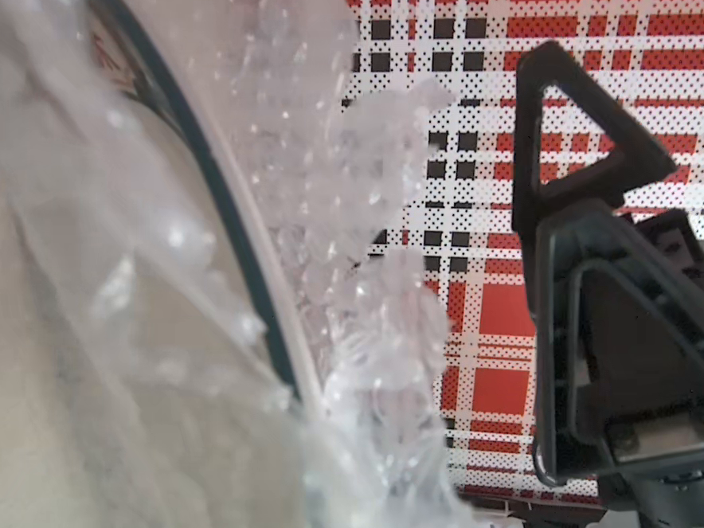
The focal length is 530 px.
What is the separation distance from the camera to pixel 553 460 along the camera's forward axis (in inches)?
6.25

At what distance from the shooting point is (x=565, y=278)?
0.142 meters

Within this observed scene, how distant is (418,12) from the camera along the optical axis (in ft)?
1.996

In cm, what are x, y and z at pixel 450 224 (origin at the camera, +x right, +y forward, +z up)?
(11.9, 66.4, 4.3)

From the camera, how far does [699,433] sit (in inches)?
5.72

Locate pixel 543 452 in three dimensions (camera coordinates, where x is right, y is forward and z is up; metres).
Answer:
(0.058, 0.160, -0.054)

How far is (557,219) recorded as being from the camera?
0.445 feet

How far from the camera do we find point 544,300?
145 mm

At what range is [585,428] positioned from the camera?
0.155m

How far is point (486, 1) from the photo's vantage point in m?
0.598

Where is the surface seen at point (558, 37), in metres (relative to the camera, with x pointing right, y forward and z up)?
(0.219, 0.599, 0.223)

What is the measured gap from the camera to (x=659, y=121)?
60.9 centimetres

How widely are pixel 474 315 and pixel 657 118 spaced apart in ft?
0.940
